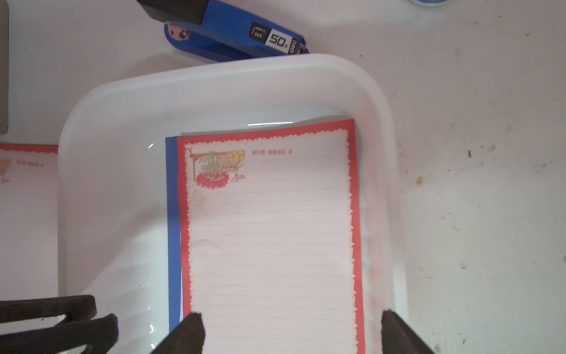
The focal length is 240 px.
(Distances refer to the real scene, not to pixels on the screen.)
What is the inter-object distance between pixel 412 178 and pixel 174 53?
26.9 centimetres

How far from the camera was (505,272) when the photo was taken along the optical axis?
0.631ft

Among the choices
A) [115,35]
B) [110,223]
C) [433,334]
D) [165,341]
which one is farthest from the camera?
[115,35]

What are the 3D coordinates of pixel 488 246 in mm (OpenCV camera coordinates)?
(176, 55, 196)

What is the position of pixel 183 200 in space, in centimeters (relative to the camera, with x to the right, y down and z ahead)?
(-10.1, 2.3, 25.3)

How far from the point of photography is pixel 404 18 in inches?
8.81

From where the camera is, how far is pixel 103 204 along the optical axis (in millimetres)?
226

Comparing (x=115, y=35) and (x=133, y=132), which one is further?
(x=115, y=35)

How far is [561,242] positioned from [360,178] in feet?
0.556

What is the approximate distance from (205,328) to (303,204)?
0.152m

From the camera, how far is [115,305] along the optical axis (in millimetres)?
228

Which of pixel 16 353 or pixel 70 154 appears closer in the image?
pixel 16 353

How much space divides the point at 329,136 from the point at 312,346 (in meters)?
0.183

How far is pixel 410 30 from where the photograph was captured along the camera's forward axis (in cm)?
22.2

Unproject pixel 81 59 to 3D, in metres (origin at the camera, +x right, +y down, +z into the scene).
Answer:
(-0.228, -0.124, 0.292)

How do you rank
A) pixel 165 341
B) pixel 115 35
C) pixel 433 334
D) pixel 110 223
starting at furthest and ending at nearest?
pixel 115 35
pixel 110 223
pixel 433 334
pixel 165 341

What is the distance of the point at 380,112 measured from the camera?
0.504 feet

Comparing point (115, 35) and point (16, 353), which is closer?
point (16, 353)

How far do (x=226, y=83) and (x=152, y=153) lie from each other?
12.8 cm

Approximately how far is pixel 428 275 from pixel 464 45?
19.3cm

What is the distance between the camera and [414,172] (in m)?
0.212

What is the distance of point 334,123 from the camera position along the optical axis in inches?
8.69

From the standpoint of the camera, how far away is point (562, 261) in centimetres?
18.5
